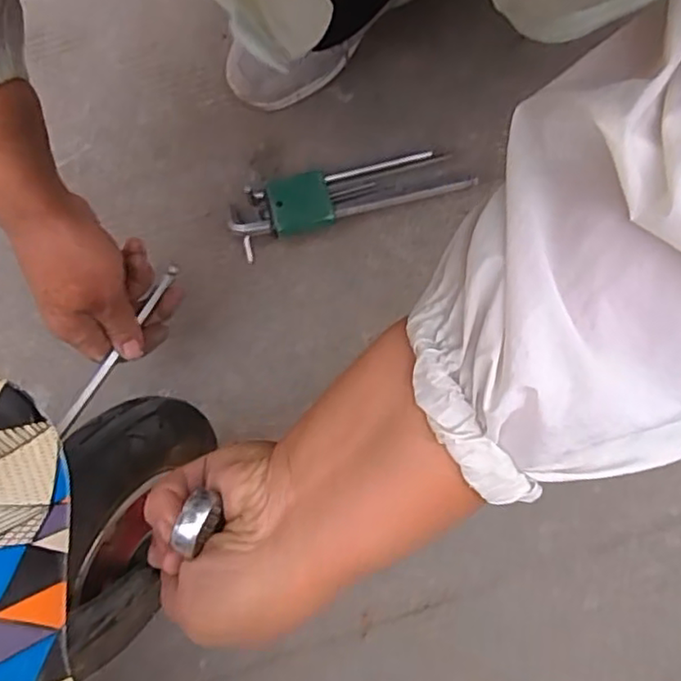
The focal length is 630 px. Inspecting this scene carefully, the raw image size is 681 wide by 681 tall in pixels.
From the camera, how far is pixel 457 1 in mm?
582

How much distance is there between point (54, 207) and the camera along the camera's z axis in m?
0.383

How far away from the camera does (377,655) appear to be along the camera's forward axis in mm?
457

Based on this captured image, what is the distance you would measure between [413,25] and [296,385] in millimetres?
351

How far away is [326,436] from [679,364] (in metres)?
0.116

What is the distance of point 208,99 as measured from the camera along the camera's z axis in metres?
0.571

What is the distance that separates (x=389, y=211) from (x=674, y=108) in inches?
14.36

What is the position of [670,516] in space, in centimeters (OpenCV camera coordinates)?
(24.3, 12.9, 46.4)

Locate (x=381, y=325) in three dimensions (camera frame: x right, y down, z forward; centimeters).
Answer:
(3.3, -1.2, 51.3)

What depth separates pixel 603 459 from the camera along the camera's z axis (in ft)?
0.697

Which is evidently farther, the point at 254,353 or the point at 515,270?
the point at 254,353

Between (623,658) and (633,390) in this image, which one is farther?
(623,658)

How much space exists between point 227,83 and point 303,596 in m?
0.484

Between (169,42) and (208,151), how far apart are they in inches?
4.74

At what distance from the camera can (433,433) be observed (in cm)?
20.7

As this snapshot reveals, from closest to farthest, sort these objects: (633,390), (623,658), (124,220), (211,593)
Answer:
(633,390) < (211,593) < (623,658) < (124,220)

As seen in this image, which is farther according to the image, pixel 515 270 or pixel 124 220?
pixel 124 220

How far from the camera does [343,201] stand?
0.518 meters

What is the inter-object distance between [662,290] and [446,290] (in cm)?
6.7

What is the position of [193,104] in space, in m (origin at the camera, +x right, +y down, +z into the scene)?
(-0.133, -0.213, 0.571)

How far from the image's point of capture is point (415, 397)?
0.690ft

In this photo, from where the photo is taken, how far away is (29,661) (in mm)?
261

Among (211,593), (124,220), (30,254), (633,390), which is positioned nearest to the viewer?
(633,390)
